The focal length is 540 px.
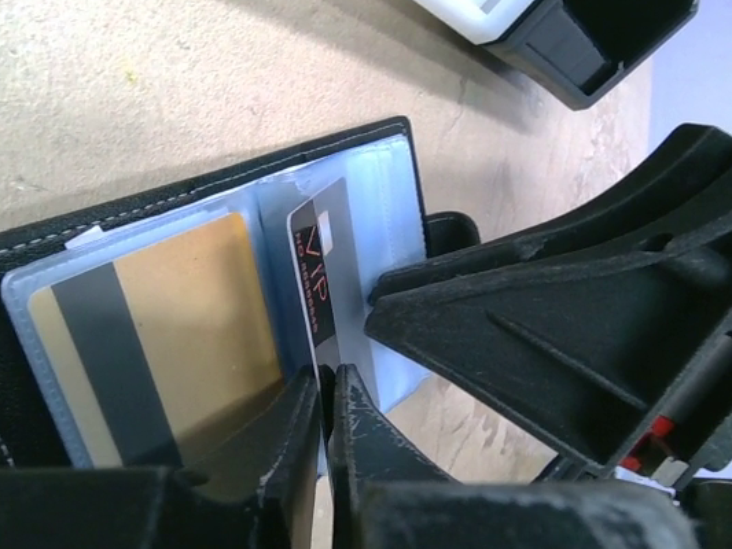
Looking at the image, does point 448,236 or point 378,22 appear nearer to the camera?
point 378,22

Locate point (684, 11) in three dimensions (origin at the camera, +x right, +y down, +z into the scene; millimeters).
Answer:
(150, -124, 254)

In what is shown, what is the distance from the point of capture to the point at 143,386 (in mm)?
113

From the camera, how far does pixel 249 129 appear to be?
0.14m

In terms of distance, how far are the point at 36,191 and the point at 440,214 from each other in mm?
147

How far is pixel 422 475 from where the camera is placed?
75 mm

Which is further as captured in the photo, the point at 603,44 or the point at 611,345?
the point at 603,44

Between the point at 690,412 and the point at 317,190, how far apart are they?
123 mm

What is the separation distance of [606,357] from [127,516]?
0.480 ft

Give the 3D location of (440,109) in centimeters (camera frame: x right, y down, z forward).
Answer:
(3.1, -6.9, 22.5)

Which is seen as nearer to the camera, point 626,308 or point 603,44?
point 626,308

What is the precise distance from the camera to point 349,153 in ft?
0.55

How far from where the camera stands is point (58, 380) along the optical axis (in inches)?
3.90

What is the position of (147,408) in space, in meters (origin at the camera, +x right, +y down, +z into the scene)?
(-0.048, 0.029, 0.114)

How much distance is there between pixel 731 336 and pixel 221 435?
135 millimetres

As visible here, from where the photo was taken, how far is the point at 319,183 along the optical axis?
0.15m

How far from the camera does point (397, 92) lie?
200 millimetres

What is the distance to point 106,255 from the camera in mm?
105

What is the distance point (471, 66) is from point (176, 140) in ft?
0.53

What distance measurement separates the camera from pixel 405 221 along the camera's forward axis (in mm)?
192

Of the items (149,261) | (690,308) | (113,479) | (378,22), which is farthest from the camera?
(378,22)

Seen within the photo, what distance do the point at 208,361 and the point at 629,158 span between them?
0.50 m

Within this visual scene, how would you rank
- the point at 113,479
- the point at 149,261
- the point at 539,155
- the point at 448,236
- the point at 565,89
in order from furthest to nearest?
the point at 539,155
the point at 565,89
the point at 448,236
the point at 149,261
the point at 113,479
